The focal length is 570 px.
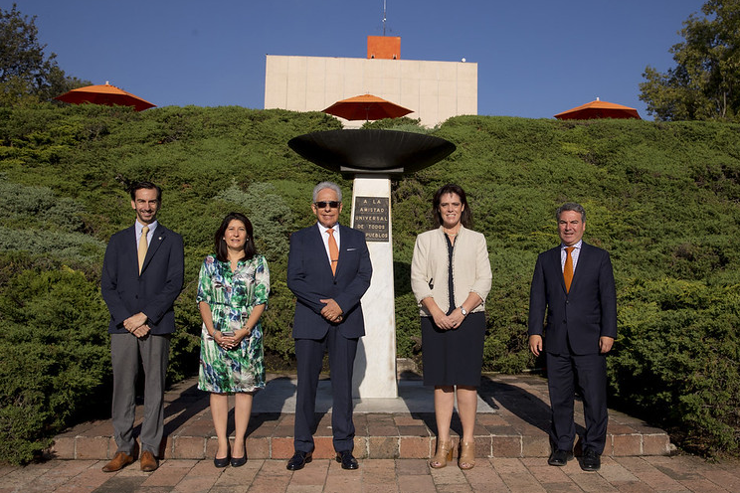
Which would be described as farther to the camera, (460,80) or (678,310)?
(460,80)

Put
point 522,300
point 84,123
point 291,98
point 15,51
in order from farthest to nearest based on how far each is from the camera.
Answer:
point 15,51, point 291,98, point 84,123, point 522,300

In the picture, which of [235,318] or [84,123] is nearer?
[235,318]

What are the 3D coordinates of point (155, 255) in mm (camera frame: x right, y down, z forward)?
(-1340, 59, 3564)

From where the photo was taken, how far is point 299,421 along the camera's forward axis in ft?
11.6

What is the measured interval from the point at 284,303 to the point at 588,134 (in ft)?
33.6

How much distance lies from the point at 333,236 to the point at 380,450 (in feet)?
4.70

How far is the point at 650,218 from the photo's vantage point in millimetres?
10736

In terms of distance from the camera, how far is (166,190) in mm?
11364

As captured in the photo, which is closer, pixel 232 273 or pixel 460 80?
pixel 232 273

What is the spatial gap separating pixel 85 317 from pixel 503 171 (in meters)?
9.45

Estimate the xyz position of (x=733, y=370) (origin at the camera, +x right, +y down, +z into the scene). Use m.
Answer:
(2.36, 0.80, 3.75)

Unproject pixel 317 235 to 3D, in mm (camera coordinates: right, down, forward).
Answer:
(-340, -75, 3718)

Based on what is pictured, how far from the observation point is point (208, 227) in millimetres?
9640

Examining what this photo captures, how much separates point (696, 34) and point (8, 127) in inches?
925

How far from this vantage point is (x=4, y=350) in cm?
378

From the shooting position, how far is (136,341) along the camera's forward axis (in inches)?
137

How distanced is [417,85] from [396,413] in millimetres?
19931

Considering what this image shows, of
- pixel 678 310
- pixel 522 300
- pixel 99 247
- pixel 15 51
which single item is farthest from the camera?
pixel 15 51

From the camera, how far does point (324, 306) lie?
3514mm

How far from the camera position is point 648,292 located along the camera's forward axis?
5.93m

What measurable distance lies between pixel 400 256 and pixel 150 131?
315 inches

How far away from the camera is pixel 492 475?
3434 millimetres
